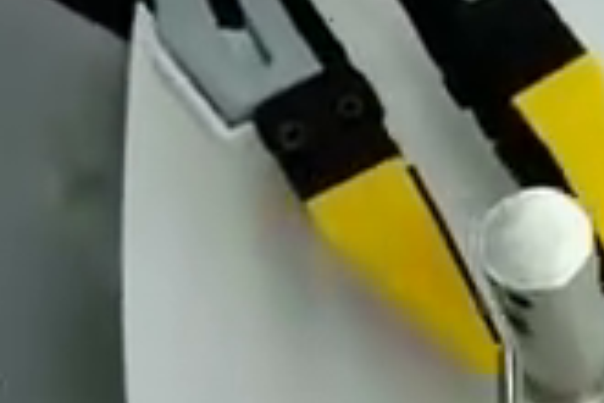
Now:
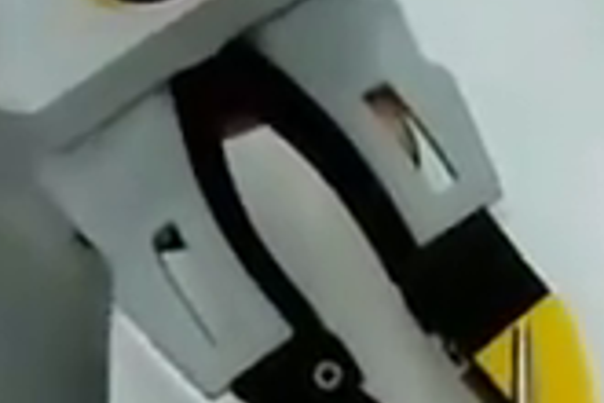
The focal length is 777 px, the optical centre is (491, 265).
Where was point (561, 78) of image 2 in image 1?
out of view
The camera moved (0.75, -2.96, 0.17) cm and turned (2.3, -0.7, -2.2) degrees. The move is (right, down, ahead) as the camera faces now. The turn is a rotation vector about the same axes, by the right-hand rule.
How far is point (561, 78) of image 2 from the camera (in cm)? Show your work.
Match in image 1: out of view, so can't triangulate
Depth ≈ 25.0 cm
